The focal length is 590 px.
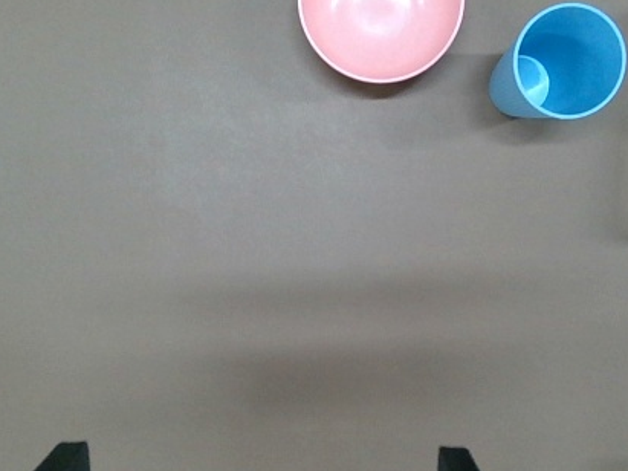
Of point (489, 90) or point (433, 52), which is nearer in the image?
point (433, 52)

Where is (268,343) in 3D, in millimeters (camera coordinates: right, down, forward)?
(-43, 101, 553)

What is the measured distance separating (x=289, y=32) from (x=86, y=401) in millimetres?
392

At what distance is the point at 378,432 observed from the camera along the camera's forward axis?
561mm

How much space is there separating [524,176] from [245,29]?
287mm

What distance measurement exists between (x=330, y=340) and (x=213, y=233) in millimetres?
148

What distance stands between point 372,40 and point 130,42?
0.22 meters

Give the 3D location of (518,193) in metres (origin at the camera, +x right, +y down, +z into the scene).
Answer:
(0.188, -0.039, 0.546)

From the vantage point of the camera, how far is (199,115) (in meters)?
0.54

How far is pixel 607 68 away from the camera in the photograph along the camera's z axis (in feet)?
1.49

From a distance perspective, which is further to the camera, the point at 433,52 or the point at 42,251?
the point at 42,251

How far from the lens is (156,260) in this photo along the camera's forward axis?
1.793 feet

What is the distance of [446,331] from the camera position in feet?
1.82

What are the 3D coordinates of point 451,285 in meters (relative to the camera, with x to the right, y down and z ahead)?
(0.128, 0.046, 0.551)

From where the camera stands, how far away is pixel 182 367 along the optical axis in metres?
0.56

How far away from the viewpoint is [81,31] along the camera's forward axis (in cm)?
53.1

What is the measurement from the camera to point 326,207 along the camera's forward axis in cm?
54.5

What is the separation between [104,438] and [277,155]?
31.6 cm

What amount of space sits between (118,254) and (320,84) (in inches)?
9.53

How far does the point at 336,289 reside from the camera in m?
0.55

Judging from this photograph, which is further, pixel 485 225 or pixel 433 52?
pixel 485 225
